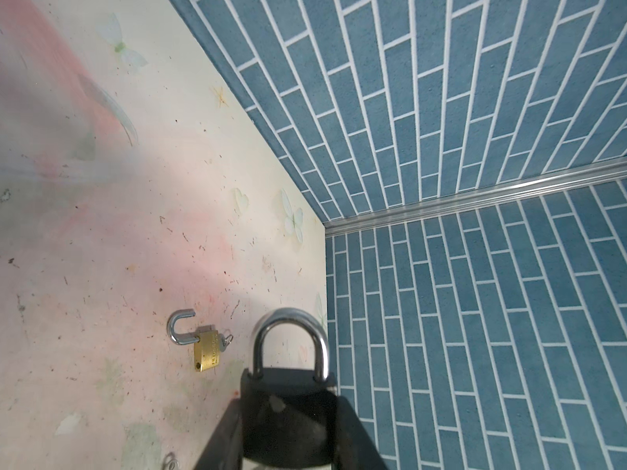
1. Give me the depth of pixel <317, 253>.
0.663 metres.
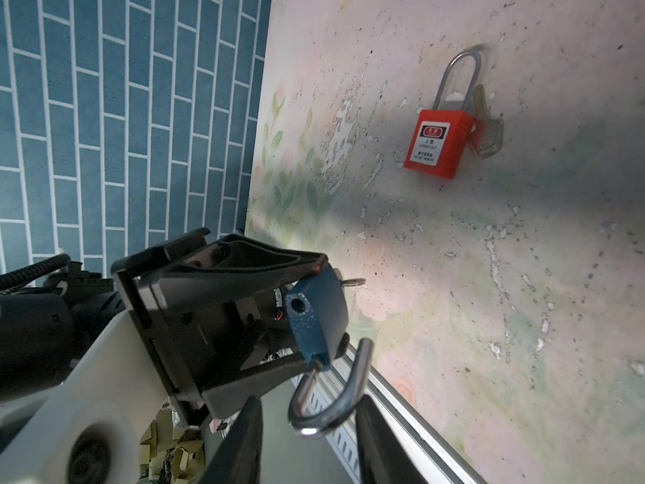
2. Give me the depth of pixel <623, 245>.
0.156 metres.
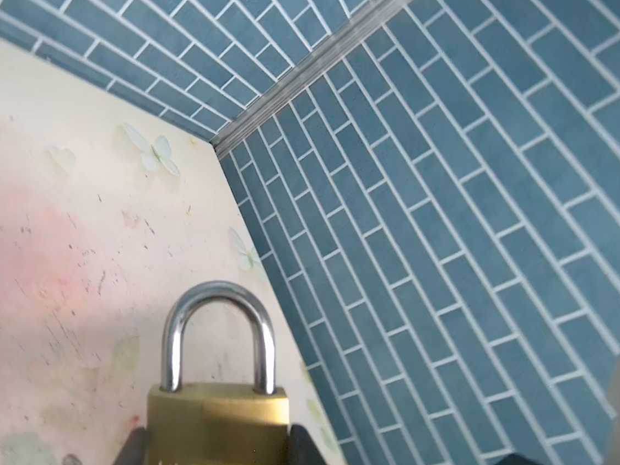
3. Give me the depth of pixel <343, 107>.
0.742 metres.
